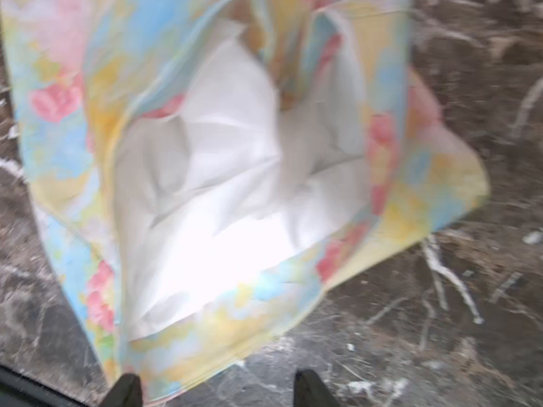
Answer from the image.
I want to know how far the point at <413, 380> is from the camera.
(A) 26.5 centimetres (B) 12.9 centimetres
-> A
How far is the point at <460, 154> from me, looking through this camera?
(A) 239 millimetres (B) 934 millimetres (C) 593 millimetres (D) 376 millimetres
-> A
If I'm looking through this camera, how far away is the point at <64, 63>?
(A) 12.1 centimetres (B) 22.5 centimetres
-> B
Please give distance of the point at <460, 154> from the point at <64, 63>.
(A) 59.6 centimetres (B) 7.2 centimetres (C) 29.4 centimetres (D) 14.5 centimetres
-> C
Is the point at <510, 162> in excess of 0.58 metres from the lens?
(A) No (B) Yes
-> A
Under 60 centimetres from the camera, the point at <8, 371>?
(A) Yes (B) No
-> A
